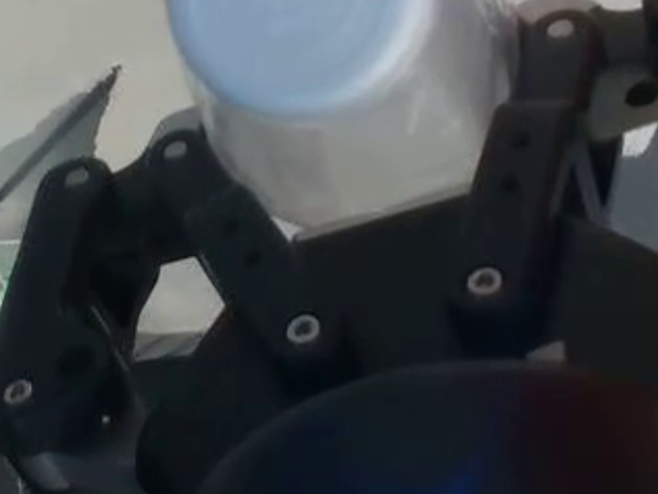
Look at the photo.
Q: For this image, is the spot at <67, 5> less than 10 inches away from the camera? Answer in JSON.
A: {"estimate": false}
Q: For this image, is the spot at <5, 78> less than 30 inches away from the camera? Answer in JSON.
A: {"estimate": true}
Q: For this image, is the spot at <69, 44> less than 30 inches away from the camera? Answer in JSON.
A: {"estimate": true}
